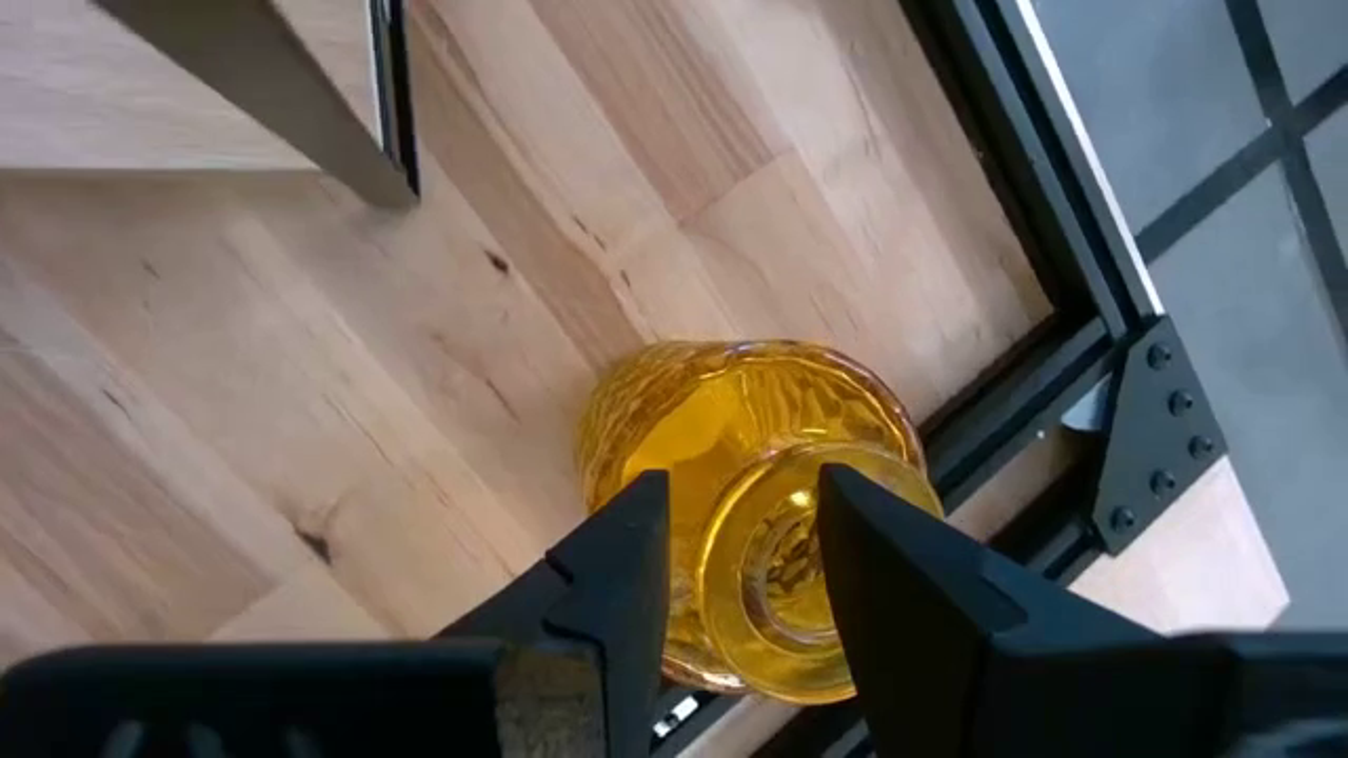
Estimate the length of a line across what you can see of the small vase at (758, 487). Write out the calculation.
True size ≈ 6.2 cm
Endpoints: (756, 342), (763, 694)
Size in the image = √((763 − 756)² + (694 − 342)²) = 352 px
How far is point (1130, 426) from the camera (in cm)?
22.9
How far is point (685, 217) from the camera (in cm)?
19.9
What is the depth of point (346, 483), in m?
0.18
